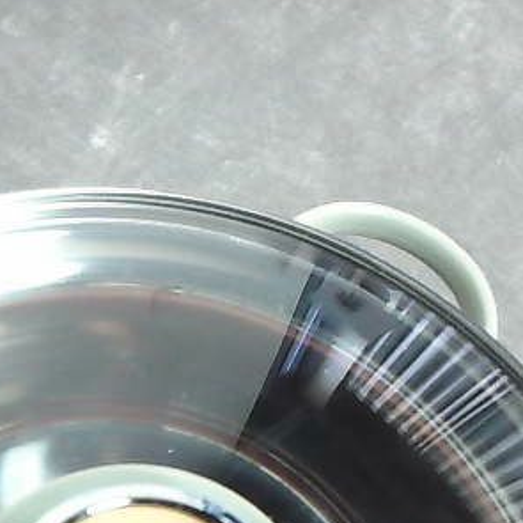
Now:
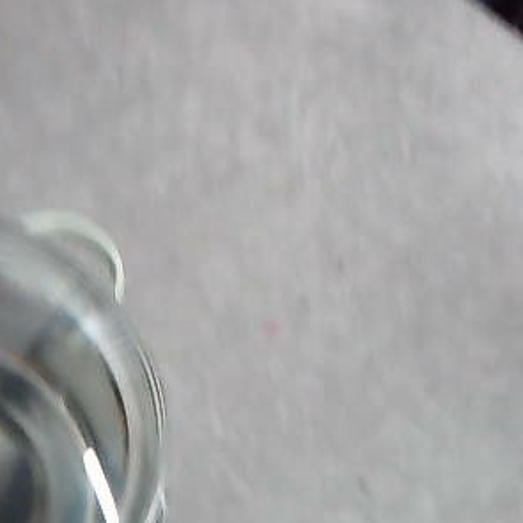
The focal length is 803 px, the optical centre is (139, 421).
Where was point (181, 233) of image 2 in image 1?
[469, 207]
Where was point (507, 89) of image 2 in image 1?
out of view
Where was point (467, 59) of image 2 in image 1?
out of view
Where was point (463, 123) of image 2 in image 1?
out of view
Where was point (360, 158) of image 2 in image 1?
out of view
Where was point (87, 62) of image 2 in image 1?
out of view
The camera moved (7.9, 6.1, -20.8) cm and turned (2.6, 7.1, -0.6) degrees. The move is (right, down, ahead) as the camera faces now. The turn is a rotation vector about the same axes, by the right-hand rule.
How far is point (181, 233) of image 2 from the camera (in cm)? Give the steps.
Match in image 1: (469, 207)
Lens distortion: small
Corrected for the turn = (469, 207) rotated by (-2.6, -7.1, 0.6) degrees = (357, 256)
Disparity in x = 357 − 181 = 176 px
Pixels from centre = 357 − 139 = 218 px
Depth = (focal length × move right − pixels from centre × move ahead) ÷ disparity = (803 × 7.9 − 218 × (-20.8)) ÷ 176 = (6343.7 − (-4534.4)) ÷ 176 = 10878.1 ÷ 176 = 61.8 cm
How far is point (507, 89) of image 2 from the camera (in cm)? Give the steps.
Match in image 1: out of view, so can't triangulate
Estimated depth ≈ 76.2 cm
